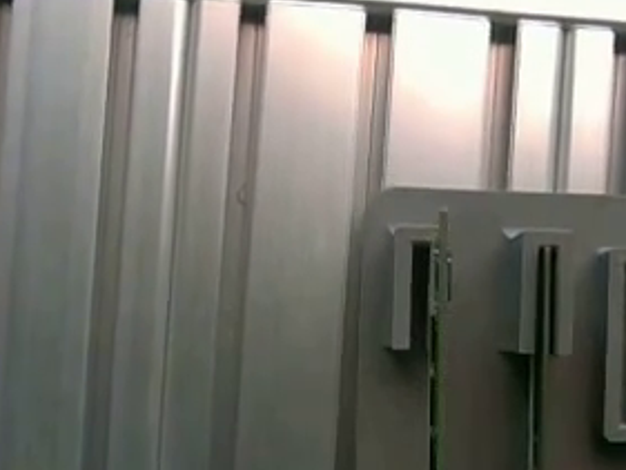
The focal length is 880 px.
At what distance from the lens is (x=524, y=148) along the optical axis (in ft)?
0.916

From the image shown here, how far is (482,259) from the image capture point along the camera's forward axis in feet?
0.883

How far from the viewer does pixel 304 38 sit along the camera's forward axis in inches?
11.29

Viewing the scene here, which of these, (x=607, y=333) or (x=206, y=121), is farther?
(x=206, y=121)

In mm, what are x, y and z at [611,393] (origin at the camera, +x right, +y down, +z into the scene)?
(89, 47, 252)

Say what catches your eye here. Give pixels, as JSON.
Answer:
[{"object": "ram", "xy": [439, 410]}]

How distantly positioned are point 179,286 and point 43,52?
0.279 feet

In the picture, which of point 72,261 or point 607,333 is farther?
point 72,261

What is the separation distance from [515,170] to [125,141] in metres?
0.124

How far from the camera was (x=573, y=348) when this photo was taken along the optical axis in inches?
10.32

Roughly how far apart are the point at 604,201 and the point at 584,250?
0.017 m

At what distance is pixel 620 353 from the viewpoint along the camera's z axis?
25.3 cm

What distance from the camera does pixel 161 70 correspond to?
288 millimetres

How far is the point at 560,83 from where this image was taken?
0.282m

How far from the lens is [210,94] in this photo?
11.27 inches

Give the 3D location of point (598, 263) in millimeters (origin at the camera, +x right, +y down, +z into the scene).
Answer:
(88, 9, 265)

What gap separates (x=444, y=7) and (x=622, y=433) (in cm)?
14.4
